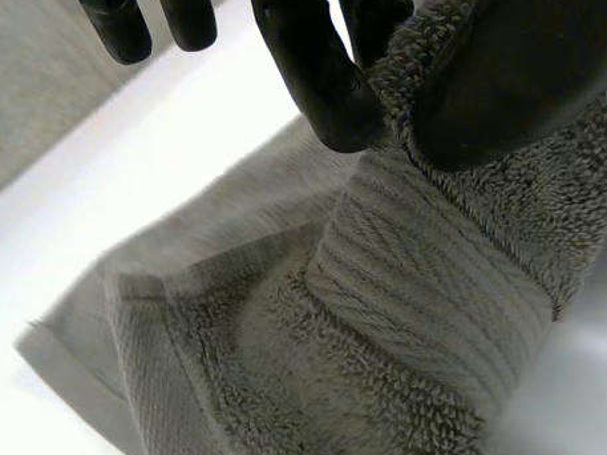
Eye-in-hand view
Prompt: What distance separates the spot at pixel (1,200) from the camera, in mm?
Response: 634

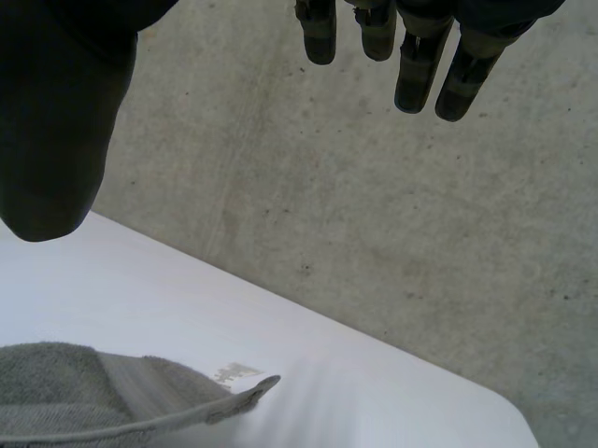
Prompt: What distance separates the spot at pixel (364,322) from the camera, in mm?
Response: 711

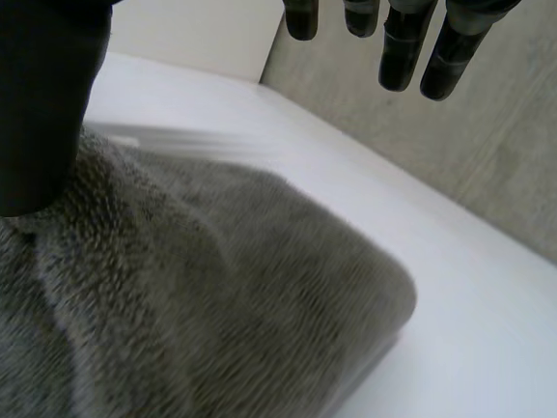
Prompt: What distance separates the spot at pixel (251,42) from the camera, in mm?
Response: 886

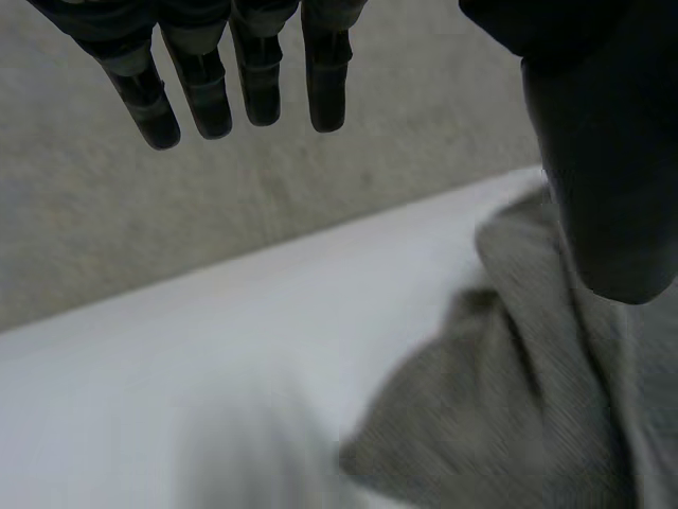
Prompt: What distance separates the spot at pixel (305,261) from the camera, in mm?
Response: 641

